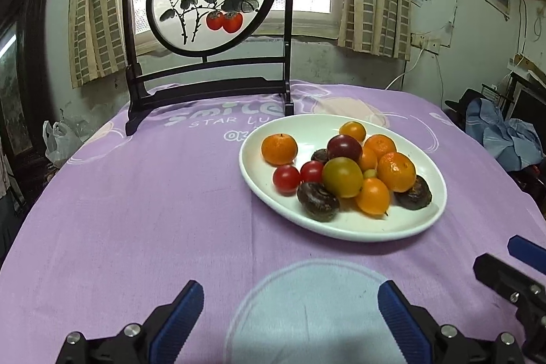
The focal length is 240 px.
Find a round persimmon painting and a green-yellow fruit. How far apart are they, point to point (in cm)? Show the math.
Round persimmon painting: pixel (210, 32), depth ≈ 33.2 cm
Green-yellow fruit: pixel (342, 176), depth ≈ 20.6 cm
Difference in the image plane ≈ 37.9 cm
Depth difference = 33.2 − 20.6 = 12.6 cm
Total distance = √(difference in the image plane² + depth difference²) = √(37.9² + 12.6²) = 39.9 cm
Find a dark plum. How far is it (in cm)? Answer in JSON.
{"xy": [344, 148], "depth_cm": 23.1}
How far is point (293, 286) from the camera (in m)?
0.183
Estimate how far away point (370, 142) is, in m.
0.283
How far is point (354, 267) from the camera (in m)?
0.197
